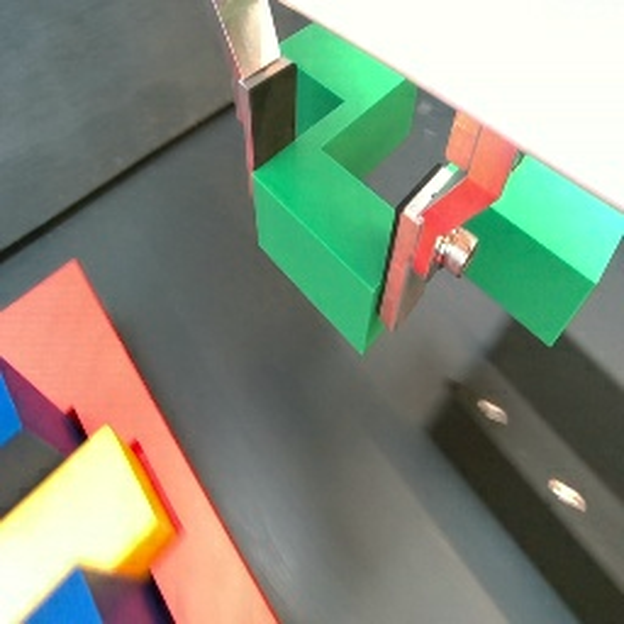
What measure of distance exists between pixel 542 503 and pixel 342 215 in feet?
0.584

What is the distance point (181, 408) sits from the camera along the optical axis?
24.2 cm

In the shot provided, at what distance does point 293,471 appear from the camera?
0.229 metres

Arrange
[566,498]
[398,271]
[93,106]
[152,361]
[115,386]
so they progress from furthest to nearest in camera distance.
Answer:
[93,106] → [152,361] → [566,498] → [115,386] → [398,271]

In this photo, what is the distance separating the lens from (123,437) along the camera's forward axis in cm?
18.0

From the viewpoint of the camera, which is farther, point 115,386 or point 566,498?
point 566,498

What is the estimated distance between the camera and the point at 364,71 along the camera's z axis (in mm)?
205

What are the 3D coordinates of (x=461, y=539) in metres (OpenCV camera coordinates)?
(0.090, 0.097, 0.216)

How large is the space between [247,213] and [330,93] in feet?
0.420

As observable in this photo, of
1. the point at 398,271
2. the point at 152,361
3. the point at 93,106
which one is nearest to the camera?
the point at 398,271

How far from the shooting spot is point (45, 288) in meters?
0.211

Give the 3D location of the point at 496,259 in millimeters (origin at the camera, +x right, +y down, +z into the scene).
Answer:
(85, -18, 168)

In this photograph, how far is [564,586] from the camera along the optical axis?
0.669 ft

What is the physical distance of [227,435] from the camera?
23.7 cm

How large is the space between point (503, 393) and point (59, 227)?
0.338 meters

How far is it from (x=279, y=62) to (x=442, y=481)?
194mm

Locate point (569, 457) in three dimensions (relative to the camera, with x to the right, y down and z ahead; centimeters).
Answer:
(16.1, 6.5, 23.0)

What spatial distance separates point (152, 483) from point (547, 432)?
230 mm

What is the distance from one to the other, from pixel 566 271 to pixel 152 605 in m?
0.189

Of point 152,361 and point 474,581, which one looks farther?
point 152,361

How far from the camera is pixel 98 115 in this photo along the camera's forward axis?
300 mm

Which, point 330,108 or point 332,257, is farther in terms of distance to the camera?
point 330,108

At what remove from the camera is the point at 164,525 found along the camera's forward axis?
0.151 meters
